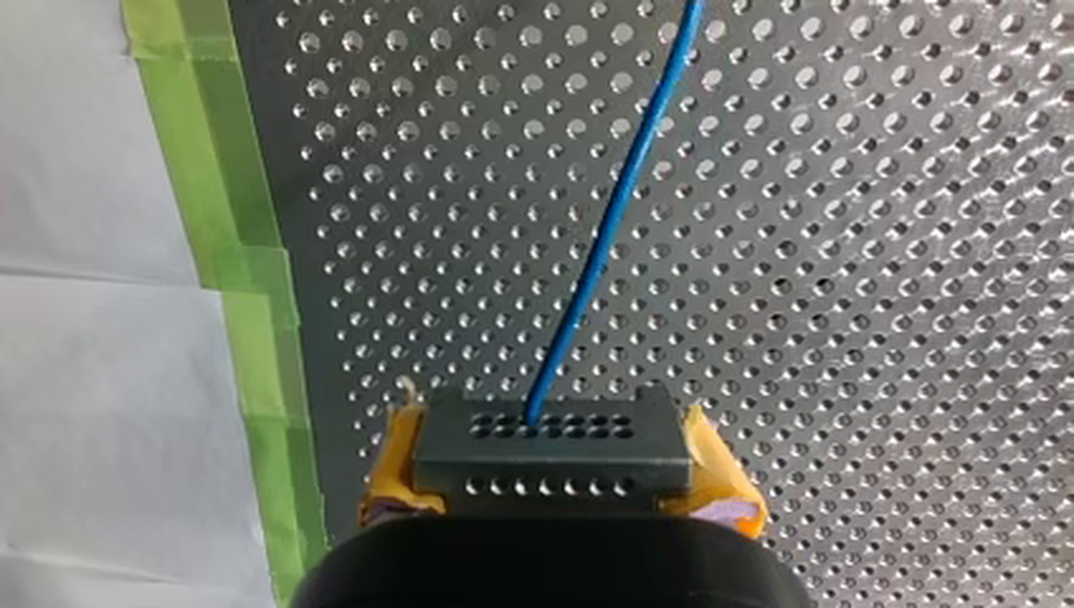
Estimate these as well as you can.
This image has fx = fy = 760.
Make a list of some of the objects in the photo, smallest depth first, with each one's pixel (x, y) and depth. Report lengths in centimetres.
- green tape strip: [191, 74]; 35.7 cm
- white paper sheet: [84, 183]; 39.0 cm
- white paper sheet: [127, 480]; 49.7 cm

